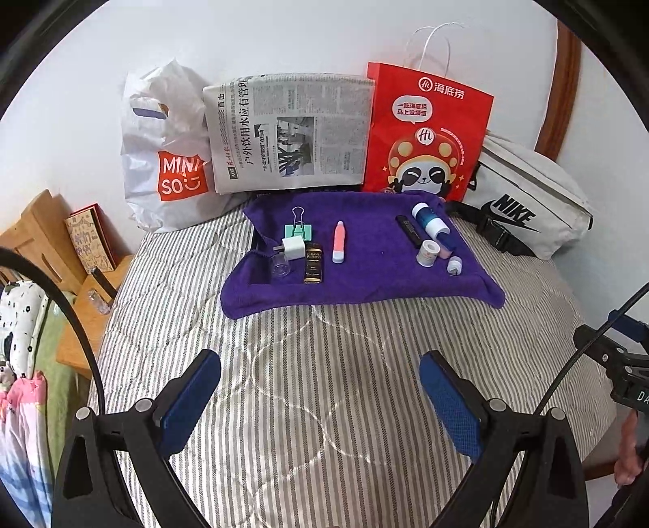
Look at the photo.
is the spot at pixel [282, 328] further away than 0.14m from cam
Yes.
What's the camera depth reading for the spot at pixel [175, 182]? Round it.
0.32m.
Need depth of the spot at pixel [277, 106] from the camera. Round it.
0.32m.
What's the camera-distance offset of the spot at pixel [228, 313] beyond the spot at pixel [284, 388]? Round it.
0.05m.
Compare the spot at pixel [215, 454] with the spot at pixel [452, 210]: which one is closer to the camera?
The spot at pixel [215, 454].
